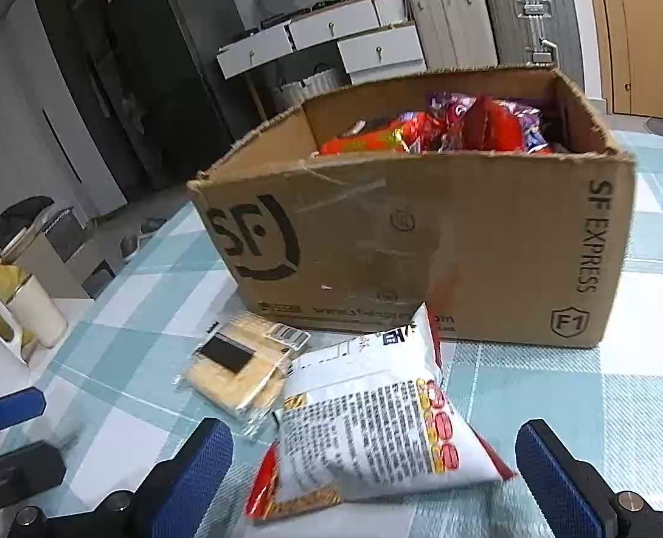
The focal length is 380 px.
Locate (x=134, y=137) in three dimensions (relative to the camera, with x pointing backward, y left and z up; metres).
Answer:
(-2.517, 1.551, 1.077)

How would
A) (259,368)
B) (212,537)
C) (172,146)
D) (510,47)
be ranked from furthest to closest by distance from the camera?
(172,146), (510,47), (259,368), (212,537)

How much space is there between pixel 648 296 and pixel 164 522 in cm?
25.8

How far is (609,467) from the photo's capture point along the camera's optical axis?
0.361ft

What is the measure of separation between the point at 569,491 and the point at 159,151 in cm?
300.1

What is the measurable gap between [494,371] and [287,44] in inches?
77.75

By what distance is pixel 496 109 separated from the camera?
127 mm

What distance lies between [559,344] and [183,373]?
9.33 inches

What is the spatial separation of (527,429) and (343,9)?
1.919 meters

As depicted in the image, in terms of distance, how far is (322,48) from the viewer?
5.907ft

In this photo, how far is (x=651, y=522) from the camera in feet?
0.136

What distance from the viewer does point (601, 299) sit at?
0.447 feet

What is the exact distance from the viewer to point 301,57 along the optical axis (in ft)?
6.203

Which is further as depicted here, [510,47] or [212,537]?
[510,47]

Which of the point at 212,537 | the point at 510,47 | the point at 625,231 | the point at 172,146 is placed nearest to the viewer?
the point at 625,231

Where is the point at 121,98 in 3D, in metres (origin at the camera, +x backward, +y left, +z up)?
(-2.312, 1.612, 1.351)

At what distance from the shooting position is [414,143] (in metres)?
0.214

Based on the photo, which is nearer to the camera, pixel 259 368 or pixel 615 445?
pixel 615 445

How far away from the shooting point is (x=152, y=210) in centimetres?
256.5

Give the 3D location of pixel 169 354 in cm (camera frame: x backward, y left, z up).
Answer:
(-28.5, 13.7, -6.6)

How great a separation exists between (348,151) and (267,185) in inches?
2.38

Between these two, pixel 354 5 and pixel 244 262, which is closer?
pixel 244 262

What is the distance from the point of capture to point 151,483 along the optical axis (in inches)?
2.84
